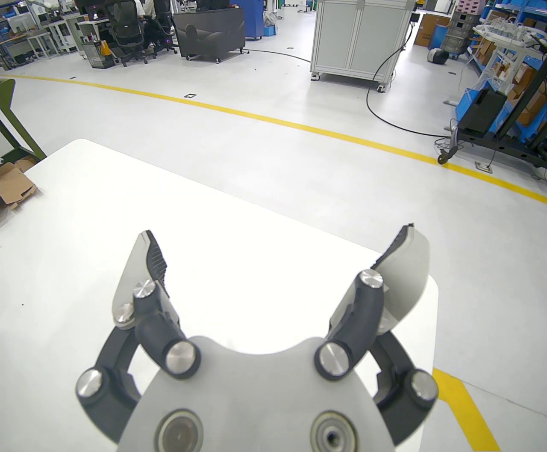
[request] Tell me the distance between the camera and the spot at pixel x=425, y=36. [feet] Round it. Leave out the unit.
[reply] 13
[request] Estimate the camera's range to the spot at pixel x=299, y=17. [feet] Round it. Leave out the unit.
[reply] 17
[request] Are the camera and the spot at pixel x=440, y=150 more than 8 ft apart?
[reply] No.
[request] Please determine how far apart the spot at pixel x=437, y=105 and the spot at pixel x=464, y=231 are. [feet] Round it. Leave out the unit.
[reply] 6
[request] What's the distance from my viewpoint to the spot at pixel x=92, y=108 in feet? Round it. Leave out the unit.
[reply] 7
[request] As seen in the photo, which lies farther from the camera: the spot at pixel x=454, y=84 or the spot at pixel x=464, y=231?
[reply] spot at pixel x=454, y=84
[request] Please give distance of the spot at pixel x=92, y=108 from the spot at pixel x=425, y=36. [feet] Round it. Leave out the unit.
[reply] 21
